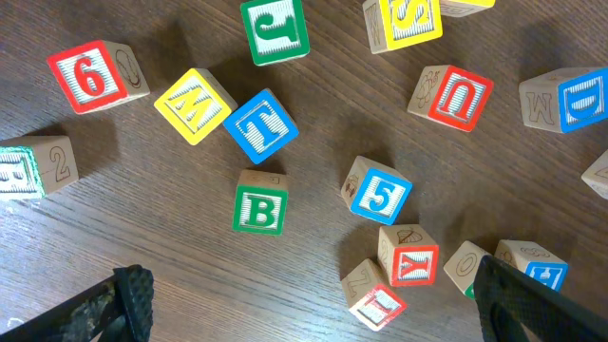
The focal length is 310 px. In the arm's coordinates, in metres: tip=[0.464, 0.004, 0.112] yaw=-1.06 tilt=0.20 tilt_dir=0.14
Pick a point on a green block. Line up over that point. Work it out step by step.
Green block: at (273, 17)
Spot straight below the gripper: (290, 180)
Gap right in the picture ≈ -0.009 m
Gap up in the picture ≈ 0.091 m
Picture right, in the arm's axes = (cos(yaw), sin(yaw)) = (cos(-1.06), sin(-1.06)) = (0.489, -0.872)
Picture up, in the arm's axes = (-sin(yaw), cos(yaw)) = (0.872, 0.489)
Move = gap right * picture right + gap up * picture up = -0.009 * (0.489, -0.872) + 0.091 * (0.872, 0.489) = (0.075, 0.052) m
Goal = tip + move = (0.464, 0.004) + (0.075, 0.052) = (0.539, 0.056) m
Distance to move = sqrt(0.075^2 + 0.052^2) = 0.091 m
Lined up already (within 0.02 m)? 0.091 >= 0.02, so no
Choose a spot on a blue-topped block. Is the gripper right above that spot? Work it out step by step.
Blue-topped block: at (260, 126)
Spot straight below the gripper: (290, 180)
Gap right in the picture ≈ -0.017 m
Gap up in the picture ≈ 0.036 m
Picture right, in the arm's axes = (cos(yaw), sin(yaw)) = (cos(-1.06), sin(-1.06)) = (0.489, -0.872)
Picture up, in the arm's axes = (-sin(yaw), cos(yaw)) = (0.872, 0.489)
Move = gap right * picture right + gap up * picture up = -0.017 * (0.489, -0.872) + 0.036 * (0.872, 0.489) = (0.023, 0.032) m
Goal = tip + move = (0.464, 0.004) + (0.023, 0.032) = (0.487, 0.036) m
Distance to move = sqrt(0.023^2 + 0.032^2) = 0.039 m
Lined up (within 0.02 m)? 0.039 >= 0.02, so no
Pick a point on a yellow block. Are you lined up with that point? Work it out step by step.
Yellow block: at (195, 104)
Spot straight below the gripper: (290, 180)
Gap right in the picture ≈ -0.051 m
Gap up in the picture ≈ 0.048 m
Picture right, in the arm's axes = (cos(yaw), sin(yaw)) = (cos(-1.06), sin(-1.06)) = (0.489, -0.872)
Picture up, in the arm's axes = (-sin(yaw), cos(yaw)) = (0.872, 0.489)
Move = gap right * picture right + gap up * picture up = -0.051 * (0.489, -0.872) + 0.048 * (0.872, 0.489) = (0.017, 0.068) m
Goal = tip + move = (0.464, 0.004) + (0.017, 0.068) = (0.481, 0.072) m
Distance to move = sqrt(0.017^2 + 0.068^2) = 0.070 m
Lined up (within 0.02 m)? 0.070 >= 0.02, so no
